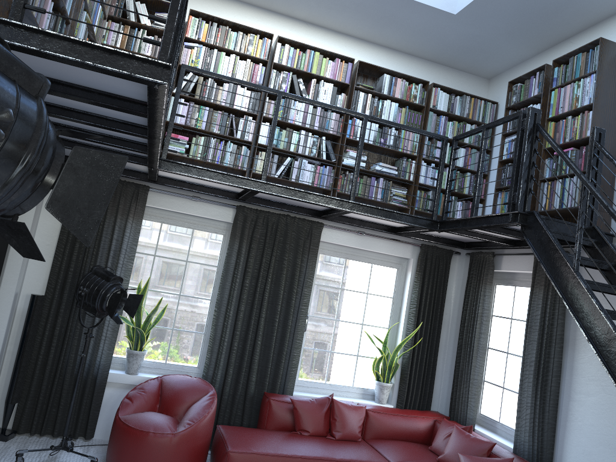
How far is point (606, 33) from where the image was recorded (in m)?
4.79

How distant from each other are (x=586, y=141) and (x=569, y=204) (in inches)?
21.6

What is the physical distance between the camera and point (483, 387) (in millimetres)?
5587

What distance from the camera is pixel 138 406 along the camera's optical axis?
4540 millimetres

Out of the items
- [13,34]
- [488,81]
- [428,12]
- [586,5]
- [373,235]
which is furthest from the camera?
[488,81]

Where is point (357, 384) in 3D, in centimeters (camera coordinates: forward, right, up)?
(582, 54, -191)

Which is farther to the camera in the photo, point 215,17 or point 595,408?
point 215,17

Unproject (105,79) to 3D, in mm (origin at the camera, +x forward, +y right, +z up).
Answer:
(2544, -966, 620)

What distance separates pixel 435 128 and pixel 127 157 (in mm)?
5142

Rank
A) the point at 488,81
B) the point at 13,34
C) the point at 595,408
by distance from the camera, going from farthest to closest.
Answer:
the point at 488,81
the point at 595,408
the point at 13,34

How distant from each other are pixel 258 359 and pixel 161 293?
1.17m

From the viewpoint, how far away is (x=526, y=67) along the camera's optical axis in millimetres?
5811

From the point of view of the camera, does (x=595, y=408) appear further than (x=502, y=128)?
No

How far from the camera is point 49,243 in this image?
4934 millimetres

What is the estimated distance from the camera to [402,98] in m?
5.81

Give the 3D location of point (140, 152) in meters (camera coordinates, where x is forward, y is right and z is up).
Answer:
(3.84, -1.21, 0.41)

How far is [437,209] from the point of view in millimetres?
5069

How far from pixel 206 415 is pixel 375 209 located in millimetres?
2304

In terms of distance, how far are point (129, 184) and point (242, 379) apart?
2173mm

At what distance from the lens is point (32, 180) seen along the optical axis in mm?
998

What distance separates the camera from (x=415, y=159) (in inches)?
229

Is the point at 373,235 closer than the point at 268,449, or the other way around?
the point at 268,449

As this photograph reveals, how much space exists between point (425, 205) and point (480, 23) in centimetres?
192
